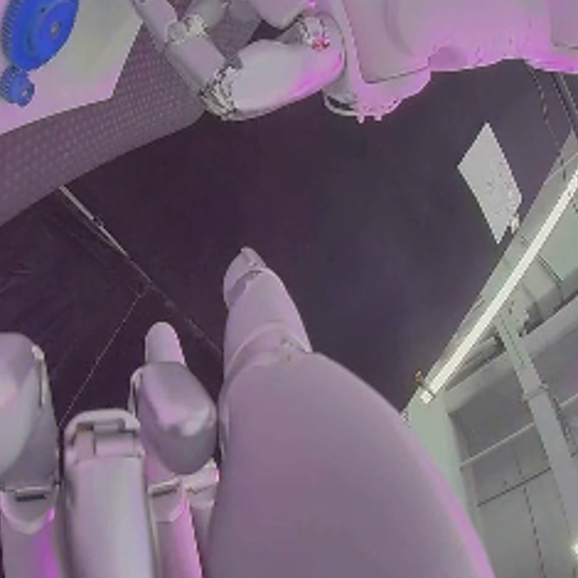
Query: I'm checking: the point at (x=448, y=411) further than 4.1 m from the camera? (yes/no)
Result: No.
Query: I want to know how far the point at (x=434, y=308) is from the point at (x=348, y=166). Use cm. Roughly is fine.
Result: Approx. 48 cm.
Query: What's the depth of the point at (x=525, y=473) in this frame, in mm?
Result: Approx. 1979 mm.
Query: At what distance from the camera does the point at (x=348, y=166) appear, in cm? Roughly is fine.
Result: Approx. 98 cm.
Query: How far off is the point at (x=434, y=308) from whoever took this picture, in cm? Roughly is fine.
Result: Approx. 111 cm.
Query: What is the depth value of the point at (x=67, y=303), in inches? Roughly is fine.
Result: Approx. 29 in.
